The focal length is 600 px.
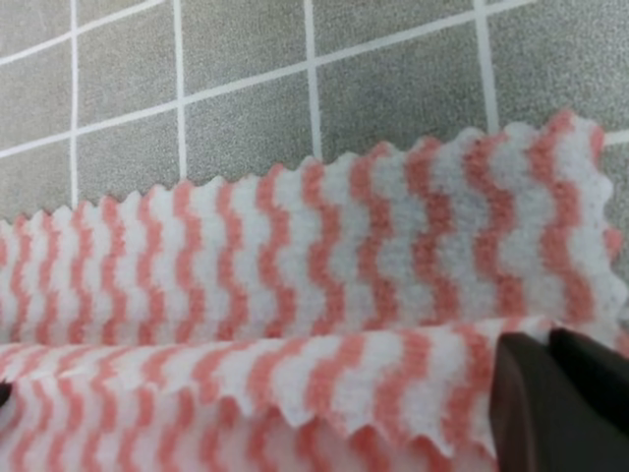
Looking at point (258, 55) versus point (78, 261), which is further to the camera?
point (78, 261)

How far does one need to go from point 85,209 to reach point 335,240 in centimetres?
9.6

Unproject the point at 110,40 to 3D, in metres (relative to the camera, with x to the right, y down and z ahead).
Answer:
(-0.067, -0.073, 0.208)

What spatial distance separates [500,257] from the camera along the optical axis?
135mm

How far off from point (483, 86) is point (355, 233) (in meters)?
0.047

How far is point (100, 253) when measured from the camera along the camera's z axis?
0.196 m

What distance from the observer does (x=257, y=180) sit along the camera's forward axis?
0.562 ft

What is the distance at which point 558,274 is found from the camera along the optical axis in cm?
12.9

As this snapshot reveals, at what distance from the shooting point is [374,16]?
163 millimetres

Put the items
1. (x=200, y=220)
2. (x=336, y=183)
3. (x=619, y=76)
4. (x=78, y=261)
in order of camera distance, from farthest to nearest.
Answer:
(x=78, y=261), (x=200, y=220), (x=336, y=183), (x=619, y=76)

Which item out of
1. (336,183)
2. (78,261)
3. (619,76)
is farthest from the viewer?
(78,261)

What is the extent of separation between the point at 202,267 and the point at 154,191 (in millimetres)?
33

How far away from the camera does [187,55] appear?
0.192m

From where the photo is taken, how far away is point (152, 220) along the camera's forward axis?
0.616 ft

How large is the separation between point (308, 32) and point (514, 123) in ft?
0.216

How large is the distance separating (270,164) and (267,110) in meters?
0.016

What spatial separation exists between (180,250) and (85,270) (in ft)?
0.130

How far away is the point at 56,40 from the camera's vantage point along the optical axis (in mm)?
221

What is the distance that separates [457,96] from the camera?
0.149 m

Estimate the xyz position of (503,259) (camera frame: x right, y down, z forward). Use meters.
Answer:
(0.045, 0.001, 0.134)

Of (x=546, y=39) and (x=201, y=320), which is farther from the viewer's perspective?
(x=201, y=320)

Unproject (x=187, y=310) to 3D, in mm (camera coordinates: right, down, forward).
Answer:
(-34, 17, 176)
